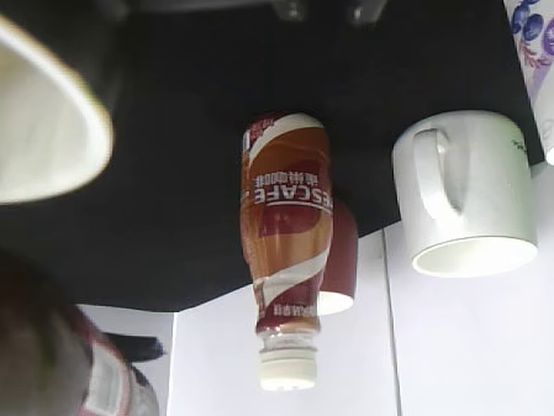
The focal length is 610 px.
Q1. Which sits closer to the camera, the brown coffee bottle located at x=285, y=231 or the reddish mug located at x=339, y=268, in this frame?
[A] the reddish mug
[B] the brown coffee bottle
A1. B

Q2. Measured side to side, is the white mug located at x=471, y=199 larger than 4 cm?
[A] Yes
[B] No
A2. A

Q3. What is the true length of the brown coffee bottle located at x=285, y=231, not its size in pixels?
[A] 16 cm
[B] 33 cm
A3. A

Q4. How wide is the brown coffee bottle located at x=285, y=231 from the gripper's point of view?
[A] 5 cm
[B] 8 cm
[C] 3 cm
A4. A

